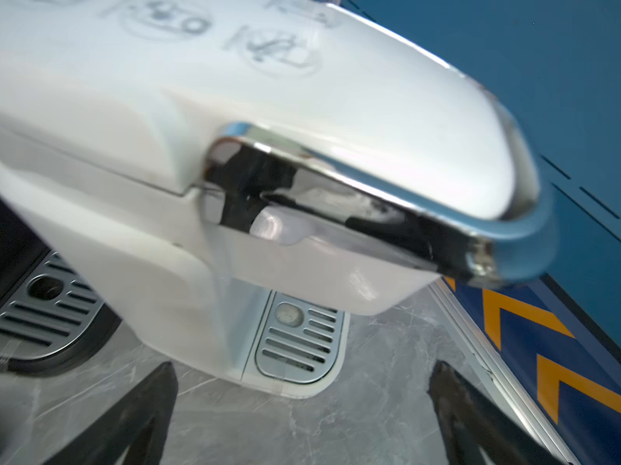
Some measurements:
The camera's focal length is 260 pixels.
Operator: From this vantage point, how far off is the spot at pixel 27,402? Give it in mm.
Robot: 200
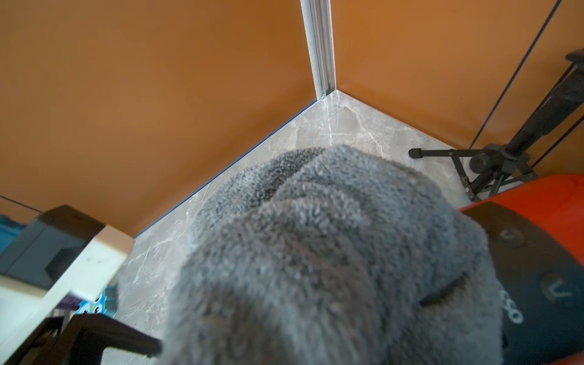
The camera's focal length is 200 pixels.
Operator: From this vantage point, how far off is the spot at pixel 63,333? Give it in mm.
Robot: 131
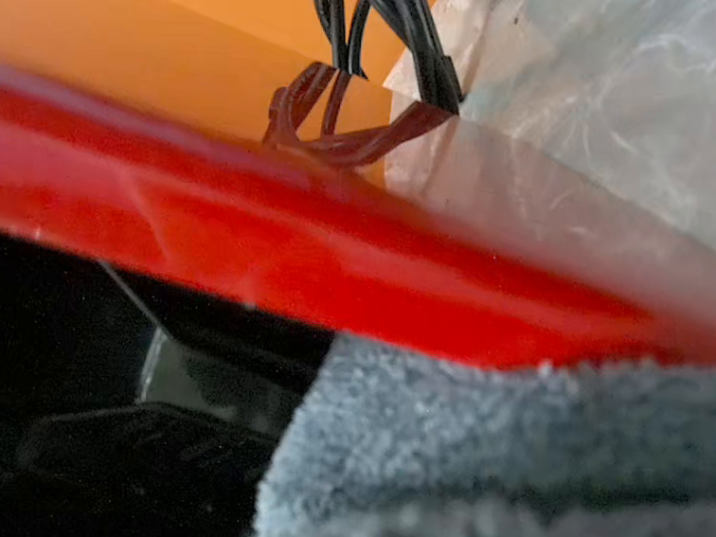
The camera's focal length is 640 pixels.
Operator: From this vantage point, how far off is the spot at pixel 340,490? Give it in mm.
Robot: 59
